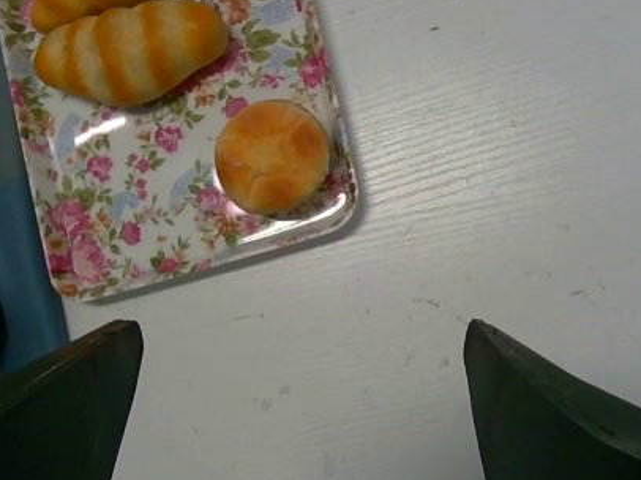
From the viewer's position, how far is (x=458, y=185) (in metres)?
0.36

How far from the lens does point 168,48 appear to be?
37.4 centimetres

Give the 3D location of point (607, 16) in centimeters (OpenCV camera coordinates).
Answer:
(16.1, -12.5, 34.8)

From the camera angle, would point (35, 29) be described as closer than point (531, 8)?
No

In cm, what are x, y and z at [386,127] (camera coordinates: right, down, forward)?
(4.0, -6.7, 37.5)

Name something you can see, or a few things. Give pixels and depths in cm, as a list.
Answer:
- floral tray (122,196): 41.3 cm
- round bun (272,157): 34.8 cm

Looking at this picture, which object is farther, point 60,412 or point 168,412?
point 168,412

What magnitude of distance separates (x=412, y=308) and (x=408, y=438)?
0.252ft

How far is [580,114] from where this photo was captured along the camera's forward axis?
0.35m

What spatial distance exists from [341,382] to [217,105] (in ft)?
0.63

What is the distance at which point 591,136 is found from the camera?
346mm

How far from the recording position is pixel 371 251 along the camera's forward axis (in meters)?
0.37

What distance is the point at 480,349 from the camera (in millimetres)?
139

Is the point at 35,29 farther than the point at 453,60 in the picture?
Yes

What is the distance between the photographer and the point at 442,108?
1.204 ft

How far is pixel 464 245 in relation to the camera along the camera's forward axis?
0.36 metres

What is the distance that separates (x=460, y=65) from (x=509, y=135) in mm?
51

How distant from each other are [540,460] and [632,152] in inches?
11.36
